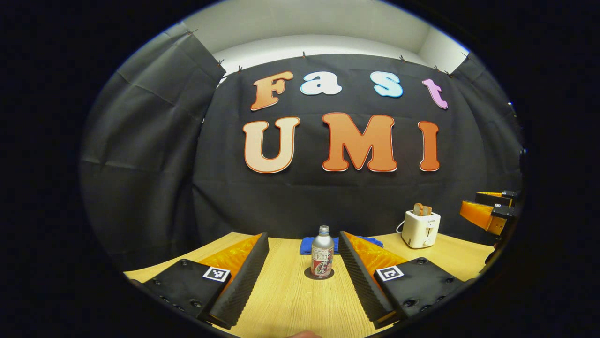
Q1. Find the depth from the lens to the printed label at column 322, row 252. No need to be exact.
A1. roughly 32 centimeters

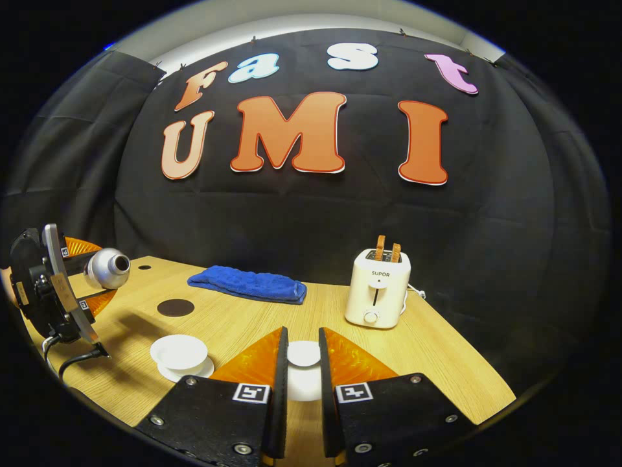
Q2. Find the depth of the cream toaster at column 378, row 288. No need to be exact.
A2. roughly 36 centimeters

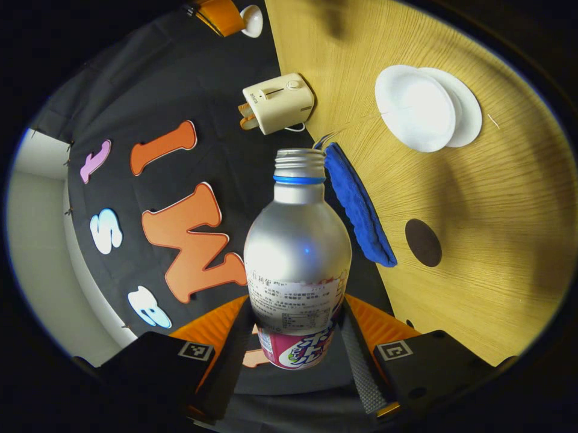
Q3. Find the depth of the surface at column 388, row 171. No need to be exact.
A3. roughly 29 centimeters

